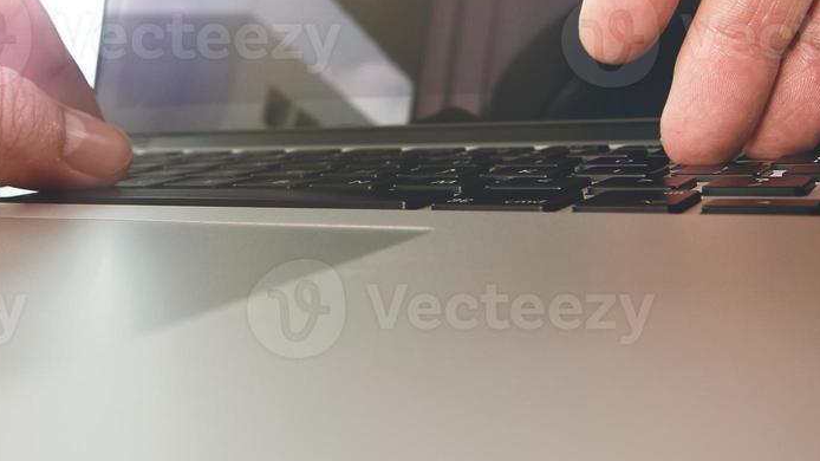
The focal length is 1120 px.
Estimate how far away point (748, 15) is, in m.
0.269
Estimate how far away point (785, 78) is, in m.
0.279
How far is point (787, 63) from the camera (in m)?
0.278
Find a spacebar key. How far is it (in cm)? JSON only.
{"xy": [215, 199], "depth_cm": 23.4}
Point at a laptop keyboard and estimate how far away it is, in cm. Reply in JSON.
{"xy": [599, 181], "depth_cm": 23.0}
